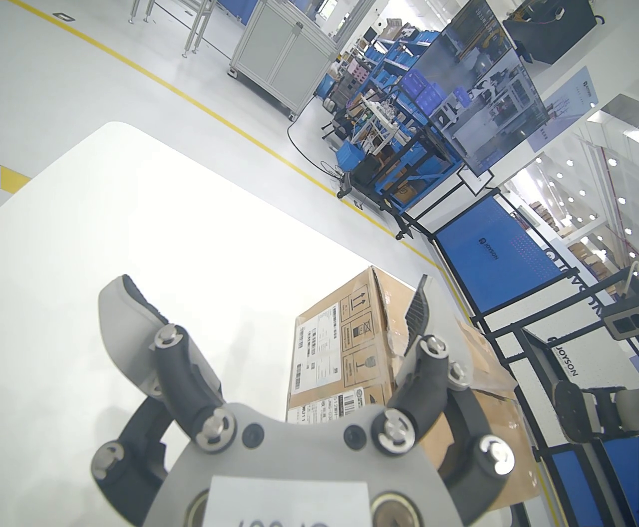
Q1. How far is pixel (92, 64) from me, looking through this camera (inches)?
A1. 56.7in.

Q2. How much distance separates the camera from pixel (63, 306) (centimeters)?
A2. 22.0cm.

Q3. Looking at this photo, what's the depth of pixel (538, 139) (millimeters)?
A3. 2759mm.

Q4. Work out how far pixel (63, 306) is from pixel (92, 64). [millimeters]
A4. 2222mm.

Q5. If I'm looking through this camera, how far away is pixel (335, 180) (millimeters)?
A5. 2788mm.

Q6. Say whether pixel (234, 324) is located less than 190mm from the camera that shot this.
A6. No.

